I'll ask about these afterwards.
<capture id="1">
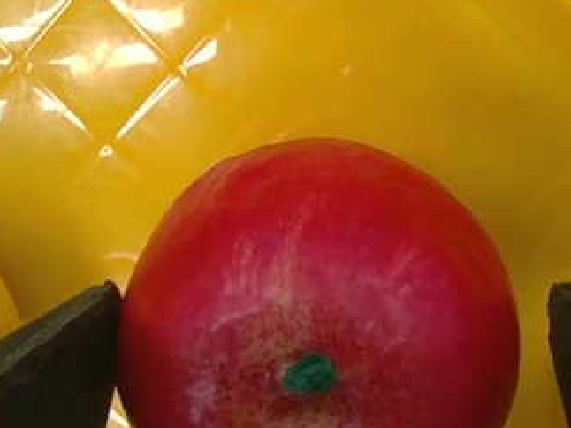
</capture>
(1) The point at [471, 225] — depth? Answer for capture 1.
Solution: 13.3 centimetres
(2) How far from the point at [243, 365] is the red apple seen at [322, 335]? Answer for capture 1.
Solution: 1.3 centimetres
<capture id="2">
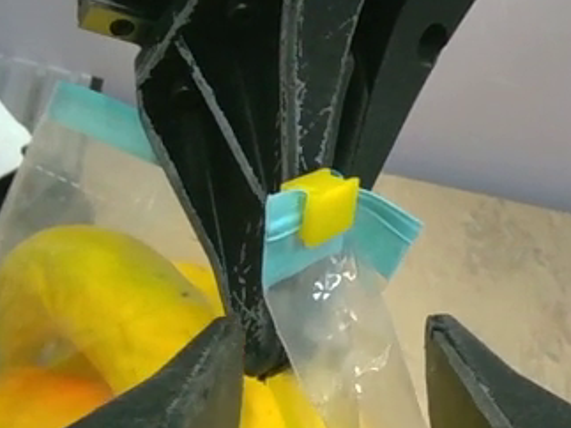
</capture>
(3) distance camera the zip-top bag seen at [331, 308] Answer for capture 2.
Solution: 15.4 centimetres
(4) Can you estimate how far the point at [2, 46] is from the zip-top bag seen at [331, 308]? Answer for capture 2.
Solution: 63.0 centimetres
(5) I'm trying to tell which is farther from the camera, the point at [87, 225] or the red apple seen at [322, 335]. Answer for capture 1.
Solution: The point at [87, 225]
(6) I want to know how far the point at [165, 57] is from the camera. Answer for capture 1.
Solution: 17.8 centimetres
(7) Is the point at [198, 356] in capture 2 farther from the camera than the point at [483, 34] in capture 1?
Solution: No
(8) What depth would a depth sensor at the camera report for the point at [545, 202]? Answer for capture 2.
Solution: 89.0 centimetres
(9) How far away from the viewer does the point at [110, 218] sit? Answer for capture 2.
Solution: 23.1 centimetres
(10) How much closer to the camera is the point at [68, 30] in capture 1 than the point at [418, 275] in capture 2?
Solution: 52.7 centimetres
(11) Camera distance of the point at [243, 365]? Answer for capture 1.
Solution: 11.7 centimetres
